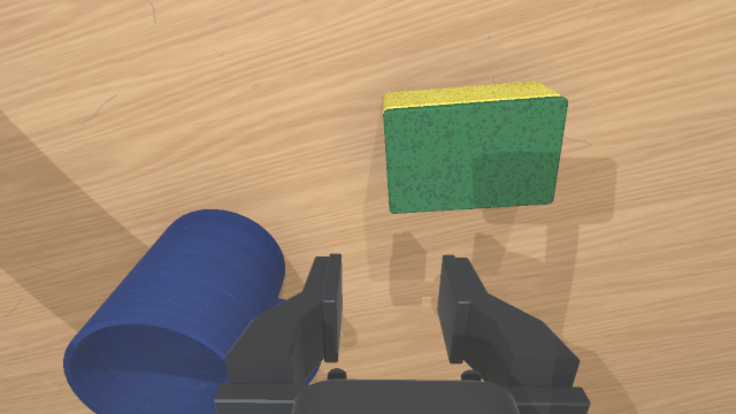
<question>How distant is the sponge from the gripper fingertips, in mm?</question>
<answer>84 millimetres.</answer>
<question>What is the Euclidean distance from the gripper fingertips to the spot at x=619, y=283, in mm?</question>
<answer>215 millimetres.</answer>
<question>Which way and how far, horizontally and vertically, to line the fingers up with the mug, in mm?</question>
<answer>Left 96 millimetres; down 28 millimetres.</answer>
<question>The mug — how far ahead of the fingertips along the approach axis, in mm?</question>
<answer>27 millimetres.</answer>
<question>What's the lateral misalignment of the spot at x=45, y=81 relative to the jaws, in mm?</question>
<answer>Left 191 millimetres.</answer>
